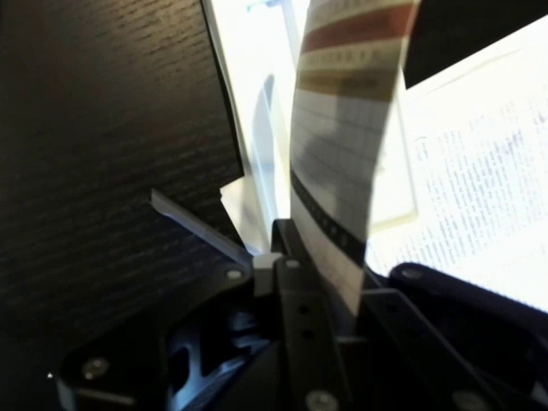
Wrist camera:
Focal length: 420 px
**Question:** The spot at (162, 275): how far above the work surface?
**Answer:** It's 0.0 inches up.

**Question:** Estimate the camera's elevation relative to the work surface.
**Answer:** The camera is at 9.2 inches.

